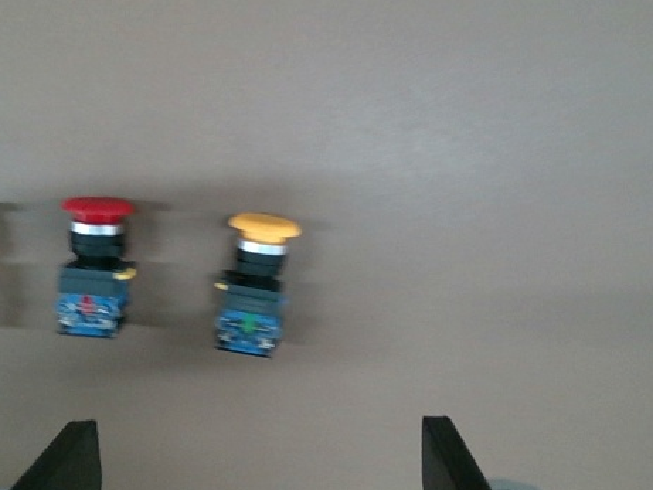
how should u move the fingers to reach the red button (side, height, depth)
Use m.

left by 0.102 meters / up by 0.054 meters / forward by 0.148 meters

